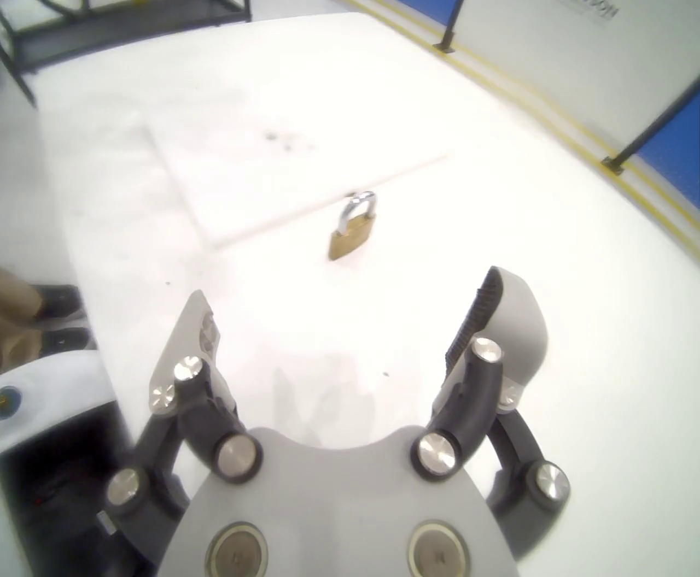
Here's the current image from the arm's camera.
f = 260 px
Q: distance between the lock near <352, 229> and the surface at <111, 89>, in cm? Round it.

Roughly 37 centimetres in a straight line.

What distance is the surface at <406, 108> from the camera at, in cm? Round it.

Roughly 36 centimetres from the viewpoint.

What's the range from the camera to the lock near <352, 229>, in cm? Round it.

21 centimetres, roughly.

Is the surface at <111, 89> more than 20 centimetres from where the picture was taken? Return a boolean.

true

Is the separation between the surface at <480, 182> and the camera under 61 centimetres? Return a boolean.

true

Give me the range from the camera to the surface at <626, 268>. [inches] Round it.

I'd estimate 11 inches.

